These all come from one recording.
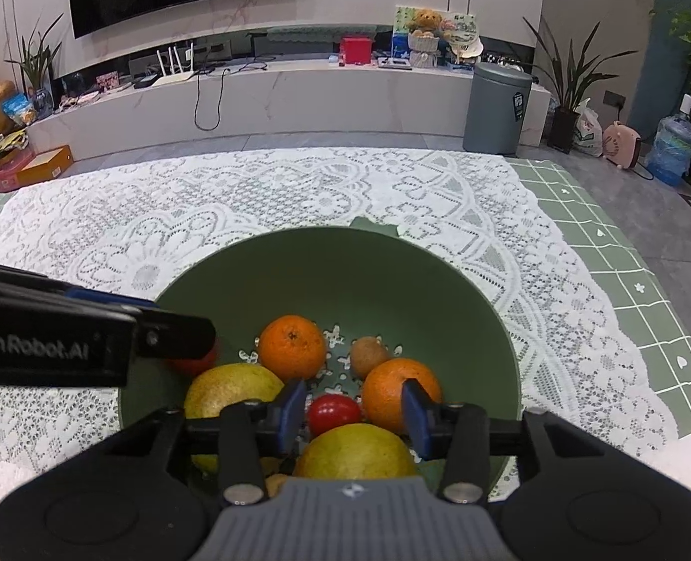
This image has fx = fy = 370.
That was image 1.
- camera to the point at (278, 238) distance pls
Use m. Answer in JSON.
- {"answer_m": 0.24}
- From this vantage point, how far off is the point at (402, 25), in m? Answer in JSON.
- {"answer_m": 1.49}
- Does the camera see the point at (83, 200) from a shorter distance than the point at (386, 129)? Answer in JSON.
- {"answer": true}
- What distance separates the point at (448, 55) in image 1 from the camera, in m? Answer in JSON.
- {"answer_m": 1.53}
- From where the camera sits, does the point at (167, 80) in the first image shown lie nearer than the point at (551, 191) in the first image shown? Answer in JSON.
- {"answer": false}
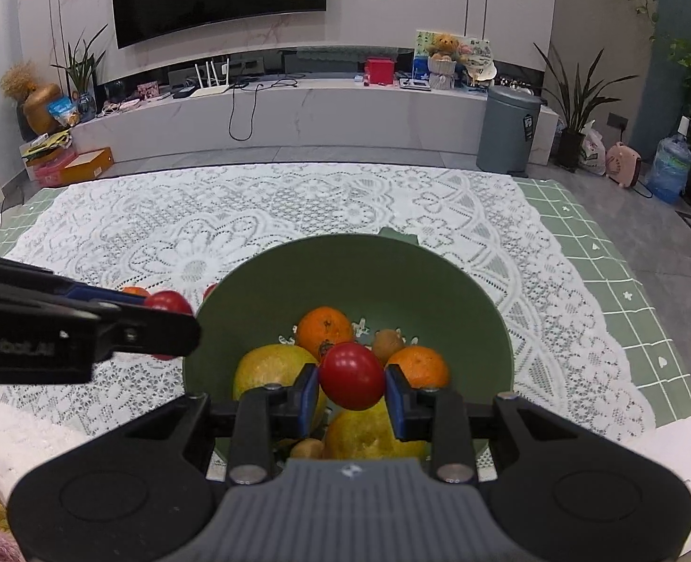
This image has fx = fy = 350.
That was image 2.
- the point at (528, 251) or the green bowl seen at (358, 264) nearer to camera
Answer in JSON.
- {"answer": "green bowl seen at (358, 264)"}
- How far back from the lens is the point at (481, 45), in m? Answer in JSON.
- {"answer_m": 1.45}
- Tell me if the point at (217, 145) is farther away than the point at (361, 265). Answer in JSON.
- {"answer": true}
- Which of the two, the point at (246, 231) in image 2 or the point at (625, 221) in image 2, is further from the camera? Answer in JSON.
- {"answer": "point at (625, 221) in image 2"}
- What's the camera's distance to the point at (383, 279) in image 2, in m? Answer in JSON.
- {"answer_m": 0.28}
